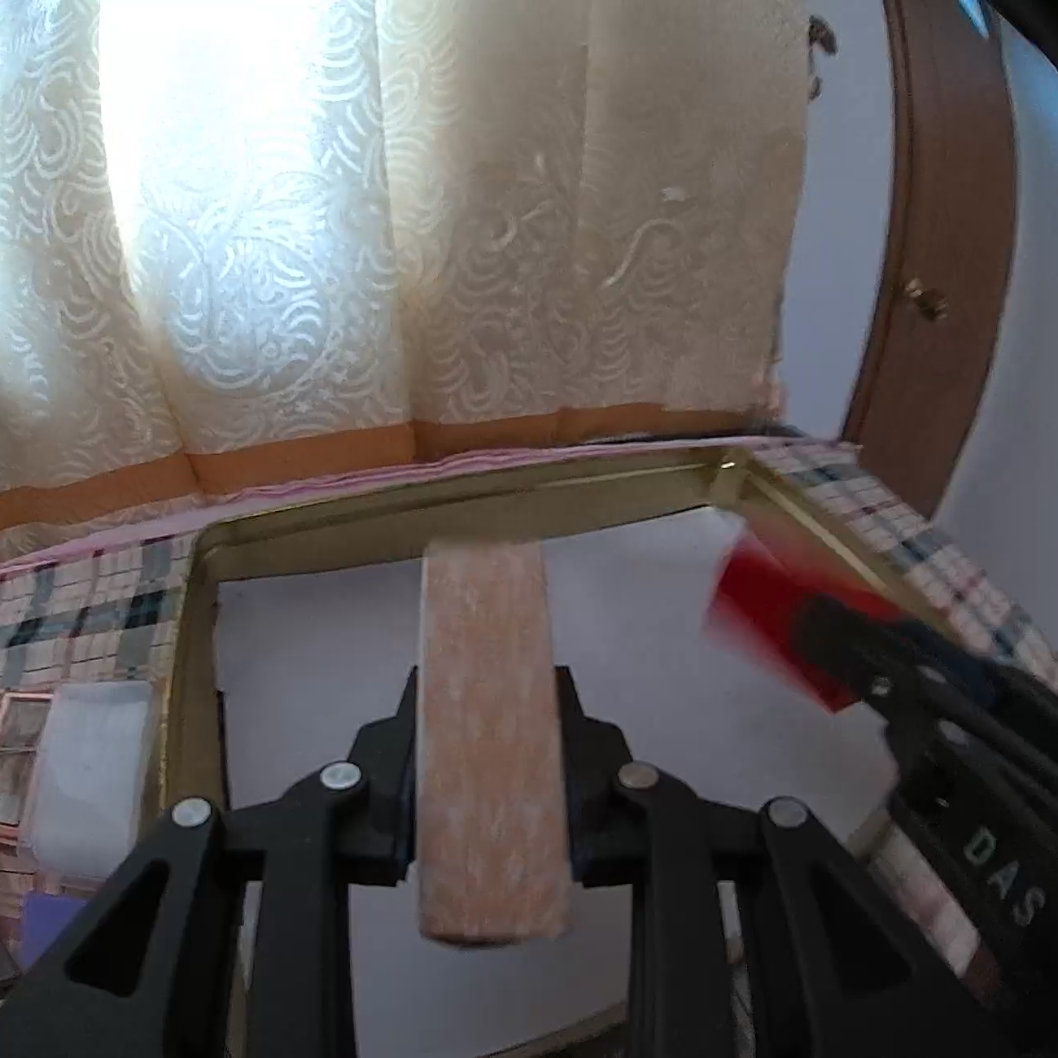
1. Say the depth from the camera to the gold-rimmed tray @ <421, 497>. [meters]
0.220 m.
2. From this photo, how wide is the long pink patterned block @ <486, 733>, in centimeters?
2.4 cm.
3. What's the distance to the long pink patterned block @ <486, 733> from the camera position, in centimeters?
7.9 cm.
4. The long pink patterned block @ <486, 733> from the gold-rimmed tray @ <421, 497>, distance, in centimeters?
15.5 cm.
